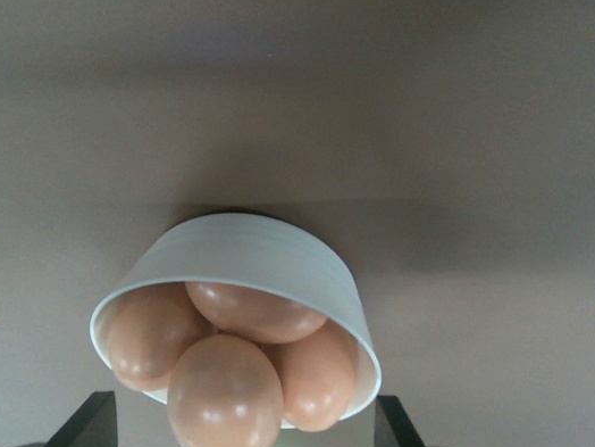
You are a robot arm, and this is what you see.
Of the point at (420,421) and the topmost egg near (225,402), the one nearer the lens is the topmost egg near (225,402).
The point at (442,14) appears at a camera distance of 12.3 centimetres.
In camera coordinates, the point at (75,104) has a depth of 15.3 centimetres.
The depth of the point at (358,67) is 13.5 centimetres.
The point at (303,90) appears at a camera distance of 14.2 centimetres.
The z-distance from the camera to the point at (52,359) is 29.6 centimetres.
